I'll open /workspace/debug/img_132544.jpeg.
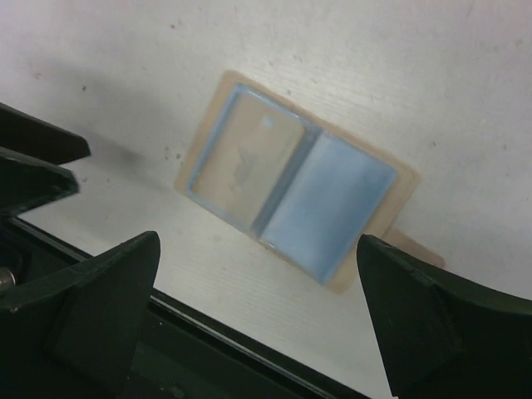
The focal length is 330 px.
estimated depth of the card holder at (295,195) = 24.2cm
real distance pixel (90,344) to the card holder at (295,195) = 17.4cm
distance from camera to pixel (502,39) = 20.2cm
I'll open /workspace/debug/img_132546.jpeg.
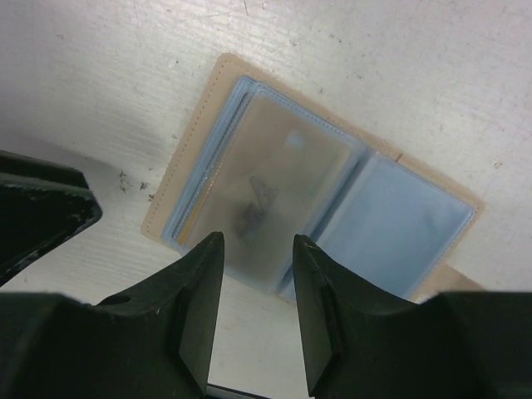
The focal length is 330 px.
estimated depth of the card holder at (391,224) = 17.0cm
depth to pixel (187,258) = 10.7cm
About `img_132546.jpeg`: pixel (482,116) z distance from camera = 16.7cm
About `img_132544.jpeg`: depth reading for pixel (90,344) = 8.8cm
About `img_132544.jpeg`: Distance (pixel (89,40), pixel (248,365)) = 31.0cm
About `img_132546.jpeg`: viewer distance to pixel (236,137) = 16.5cm
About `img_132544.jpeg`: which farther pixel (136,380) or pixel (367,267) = pixel (136,380)
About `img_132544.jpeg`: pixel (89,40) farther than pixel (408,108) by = 5.7cm
